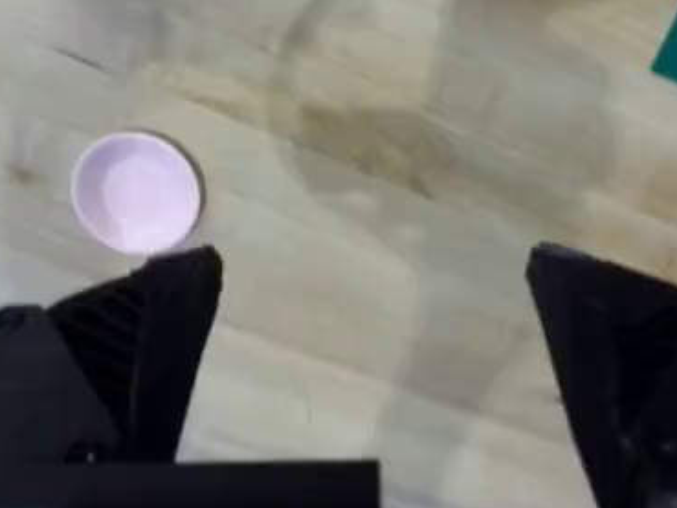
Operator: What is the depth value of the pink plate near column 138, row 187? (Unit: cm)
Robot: That's 42.9 cm.
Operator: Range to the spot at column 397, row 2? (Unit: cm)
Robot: It's roughly 39.4 cm from the lens.
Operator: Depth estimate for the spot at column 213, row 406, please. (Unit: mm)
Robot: It's 489 mm away.
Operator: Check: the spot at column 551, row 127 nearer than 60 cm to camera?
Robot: yep
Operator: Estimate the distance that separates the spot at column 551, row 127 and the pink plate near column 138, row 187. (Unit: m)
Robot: approx 0.265 m
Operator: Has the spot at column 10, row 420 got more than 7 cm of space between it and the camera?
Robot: yep
